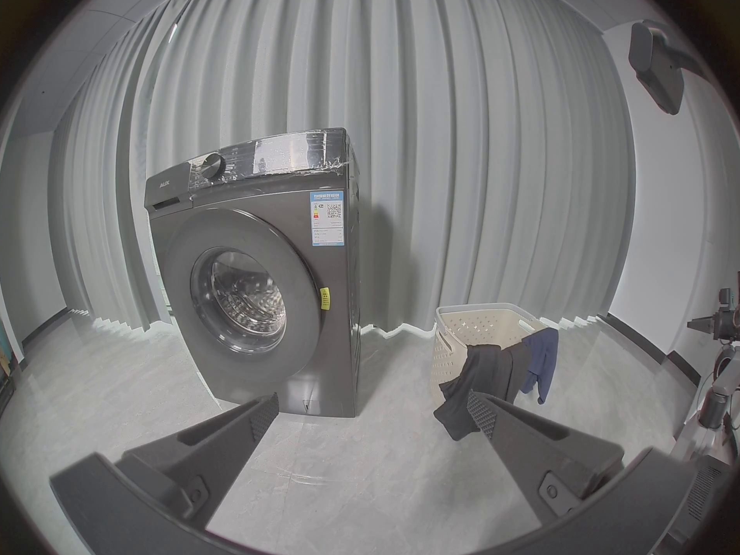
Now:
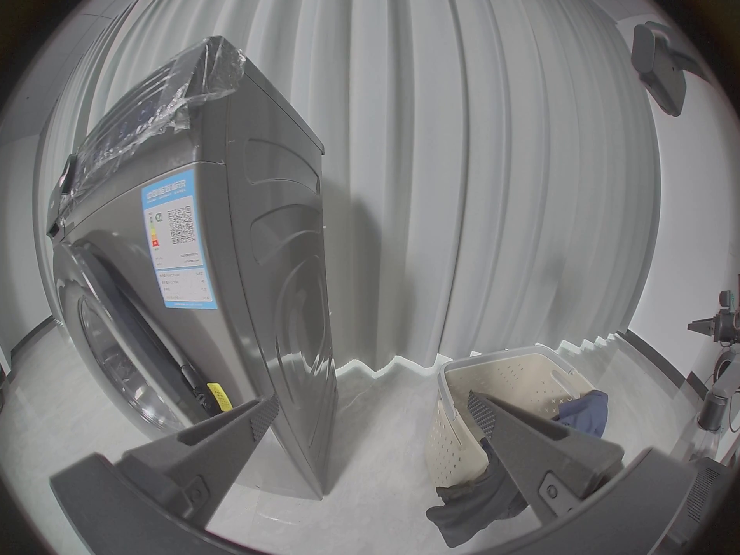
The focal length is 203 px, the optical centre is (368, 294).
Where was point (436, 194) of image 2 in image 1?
[432, 200]
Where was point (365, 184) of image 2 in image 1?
[382, 193]
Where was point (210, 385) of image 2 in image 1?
[321, 290]
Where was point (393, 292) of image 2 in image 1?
[401, 271]
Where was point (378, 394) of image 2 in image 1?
[391, 350]
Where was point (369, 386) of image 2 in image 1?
[383, 345]
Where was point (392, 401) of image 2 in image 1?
[402, 355]
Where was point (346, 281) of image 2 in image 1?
[367, 262]
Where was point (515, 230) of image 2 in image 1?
[492, 225]
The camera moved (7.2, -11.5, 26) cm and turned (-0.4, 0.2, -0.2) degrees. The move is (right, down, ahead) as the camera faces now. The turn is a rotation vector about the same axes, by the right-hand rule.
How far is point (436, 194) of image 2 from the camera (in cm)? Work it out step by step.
Match in image 1: (432, 200)
Lens distortion: too large to triangulate
Estimated depth ~ 60.1 cm
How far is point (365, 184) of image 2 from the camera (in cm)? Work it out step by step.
Match in image 1: (382, 193)
Lens distortion: too large to triangulate
Estimated depth ~ 58.5 cm
